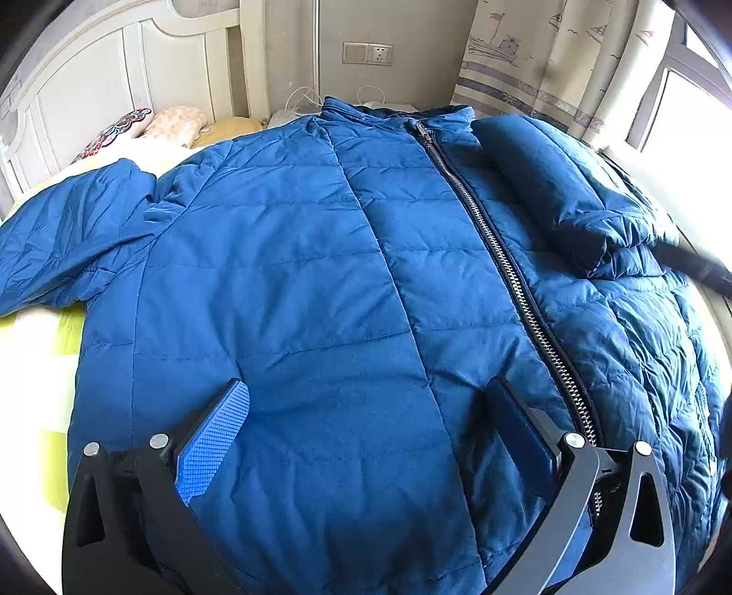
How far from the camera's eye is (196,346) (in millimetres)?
104

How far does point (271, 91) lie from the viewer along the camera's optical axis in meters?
0.71

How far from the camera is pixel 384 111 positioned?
30.3 cm

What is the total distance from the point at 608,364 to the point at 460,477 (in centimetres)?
10.0

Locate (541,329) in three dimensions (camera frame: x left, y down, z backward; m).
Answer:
(-0.085, 0.013, -0.121)

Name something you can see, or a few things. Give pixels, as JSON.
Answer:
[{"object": "bed", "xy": [41, 366]}]

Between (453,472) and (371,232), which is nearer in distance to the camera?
(453,472)

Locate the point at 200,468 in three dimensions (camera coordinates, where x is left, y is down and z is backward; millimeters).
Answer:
(50, 49, -62)

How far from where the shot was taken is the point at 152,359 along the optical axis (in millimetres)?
96

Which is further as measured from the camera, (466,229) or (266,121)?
(266,121)

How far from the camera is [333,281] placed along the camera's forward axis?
0.426 ft

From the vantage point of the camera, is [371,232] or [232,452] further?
[371,232]

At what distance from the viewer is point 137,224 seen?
13.4 cm

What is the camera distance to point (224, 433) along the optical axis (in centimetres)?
8.0

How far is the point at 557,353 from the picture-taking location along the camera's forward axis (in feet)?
0.37

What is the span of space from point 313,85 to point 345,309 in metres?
0.96

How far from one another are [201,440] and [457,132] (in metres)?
0.32

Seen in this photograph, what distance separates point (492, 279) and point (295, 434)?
0.12 metres
